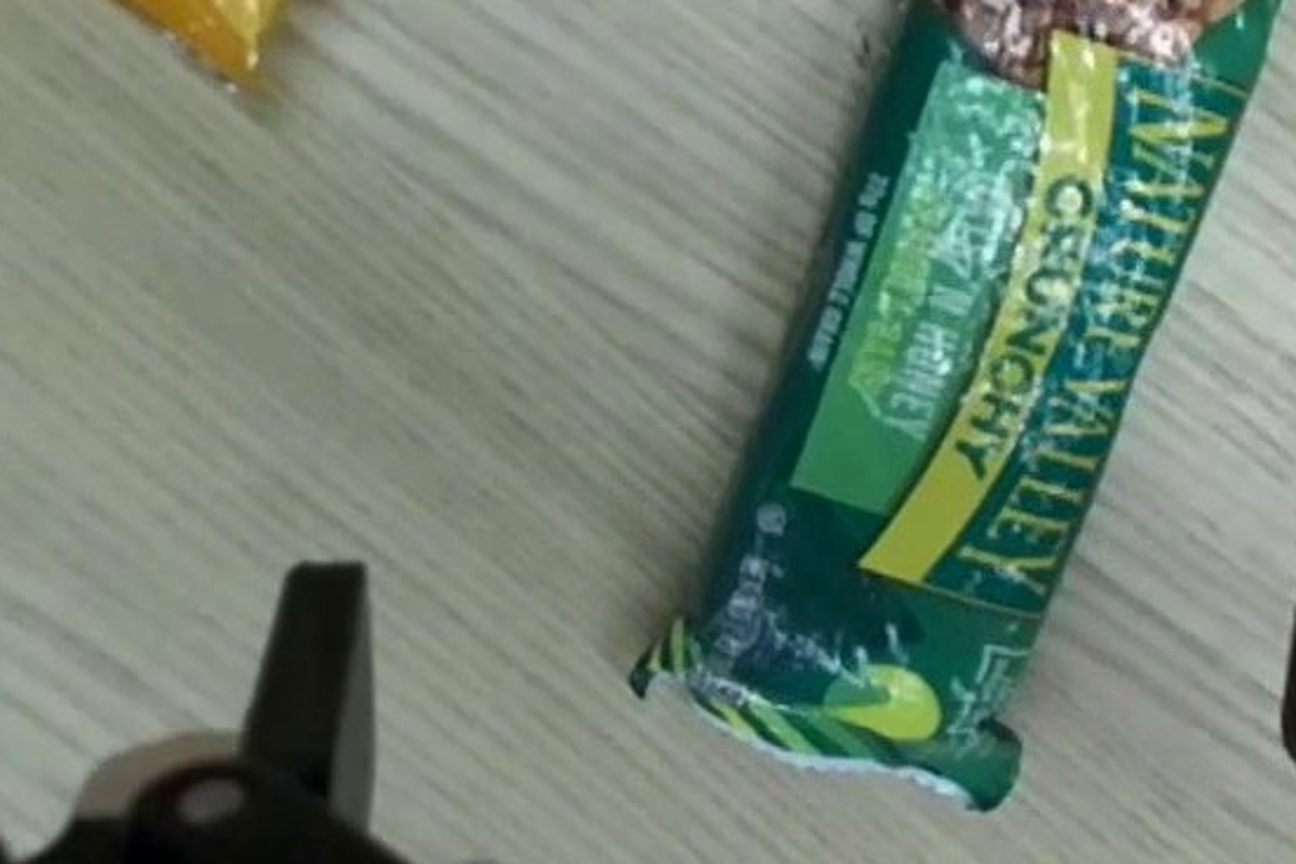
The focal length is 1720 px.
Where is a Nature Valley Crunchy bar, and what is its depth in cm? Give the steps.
Location: (989, 285)
Endpoints: (837, 196), (1162, 318)
Span in pixels = √((1162 − 837)² + (318 − 196)²) = 347 px
Actual span ≈ 4.0 cm
Depth = focal length × actual span / span in pixels = 1720 × 4.0 / 347 = 19.8 cm
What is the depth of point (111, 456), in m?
0.233
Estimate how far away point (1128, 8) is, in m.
0.192
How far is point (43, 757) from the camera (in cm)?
24.3
